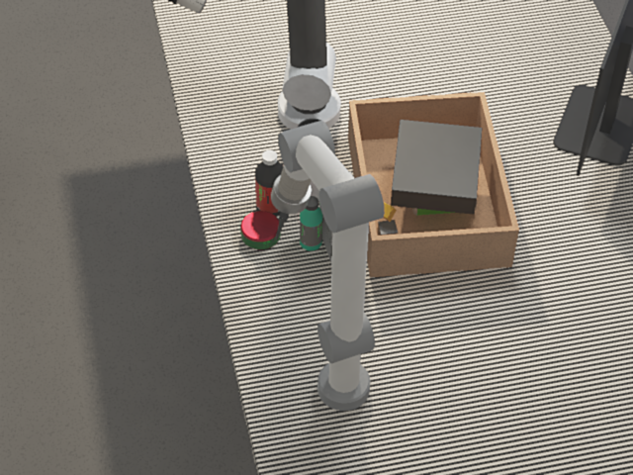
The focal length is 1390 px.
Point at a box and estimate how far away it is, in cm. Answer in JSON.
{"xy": [436, 166], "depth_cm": 289.7}
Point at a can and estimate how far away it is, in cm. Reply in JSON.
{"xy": [259, 230], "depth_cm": 291.2}
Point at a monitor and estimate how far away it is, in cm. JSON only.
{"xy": [607, 93], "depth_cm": 306.3}
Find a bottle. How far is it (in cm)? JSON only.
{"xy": [311, 226], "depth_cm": 286.0}
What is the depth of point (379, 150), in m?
3.105
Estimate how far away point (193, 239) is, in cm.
388.9
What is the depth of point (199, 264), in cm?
383.3
